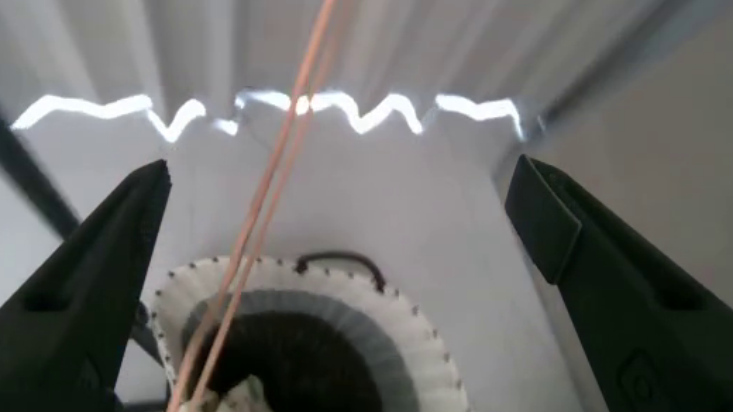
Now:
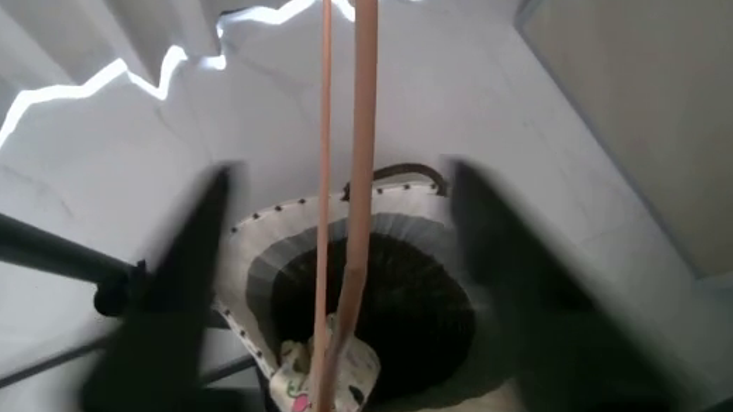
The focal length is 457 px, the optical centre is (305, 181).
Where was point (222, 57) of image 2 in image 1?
[233, 123]
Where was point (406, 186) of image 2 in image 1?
[350, 274]
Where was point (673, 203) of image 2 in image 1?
[592, 375]
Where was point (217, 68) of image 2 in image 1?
[227, 132]
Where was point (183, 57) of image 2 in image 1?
[202, 113]
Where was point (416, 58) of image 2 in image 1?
[400, 177]
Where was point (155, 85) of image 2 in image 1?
[166, 126]
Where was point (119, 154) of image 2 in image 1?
[113, 176]
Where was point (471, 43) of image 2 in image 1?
[451, 179]
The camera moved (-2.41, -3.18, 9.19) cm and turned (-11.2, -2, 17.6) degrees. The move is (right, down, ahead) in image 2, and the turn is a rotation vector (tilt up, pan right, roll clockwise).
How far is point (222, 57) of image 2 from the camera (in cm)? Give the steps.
Match in image 1: (233, 123)
Lens distortion: small
With the camera's turn undone = (233, 123) rotated by (11.2, 2, -17.6) degrees = (218, 54)
Parallax in x = 218 - 222 = -4 px, too small to triangulate
Depth ~ 121.8 cm
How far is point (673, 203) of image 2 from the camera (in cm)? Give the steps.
Match in image 1: (592, 375)
Lens distortion: small
With the camera's turn undone = (592, 375) rotated by (11.2, 2, -17.6) degrees = (633, 187)
Parallax in x = 633 - 673 = -40 px
Pixels from centre = 633 - 305 = 328 px
Depth = (focal length * move right - pixels from centre * move ahead) / parallax = (457 * (-2.41) - 328 * 9.19) / (-40) = (-1101.37 - 3014.32) / (-40) = -4115.69 / (-40) = 102.9 cm
